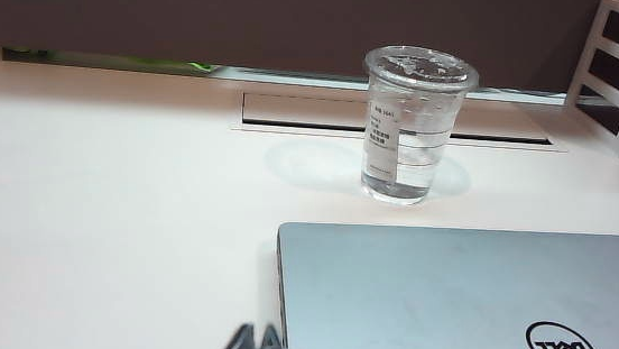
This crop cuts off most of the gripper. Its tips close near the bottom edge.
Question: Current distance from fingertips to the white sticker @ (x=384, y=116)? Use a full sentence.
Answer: The straight-line distance between the gripper tips and the white sticker @ (x=384, y=116) is 33.9 centimeters.

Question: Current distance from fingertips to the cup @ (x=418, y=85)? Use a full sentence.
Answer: The straight-line distance between the gripper tips and the cup @ (x=418, y=85) is 32.5 centimeters.

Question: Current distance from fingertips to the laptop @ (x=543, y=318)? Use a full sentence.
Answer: The straight-line distance between the gripper tips and the laptop @ (x=543, y=318) is 28.3 centimeters.

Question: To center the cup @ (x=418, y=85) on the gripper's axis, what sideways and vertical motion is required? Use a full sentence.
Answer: It's 9.3 centimeters to the right and 7.5 centimeters down in the gripper's frame.

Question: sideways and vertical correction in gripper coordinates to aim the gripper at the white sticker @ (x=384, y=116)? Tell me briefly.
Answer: You'd move 6.9 centimeters to the right and 10.7 centimeters down.

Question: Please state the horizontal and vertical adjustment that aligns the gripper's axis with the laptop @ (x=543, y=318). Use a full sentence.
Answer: It's 15.4 centimeters to the right and 17.2 centimeters down in the gripper's frame.

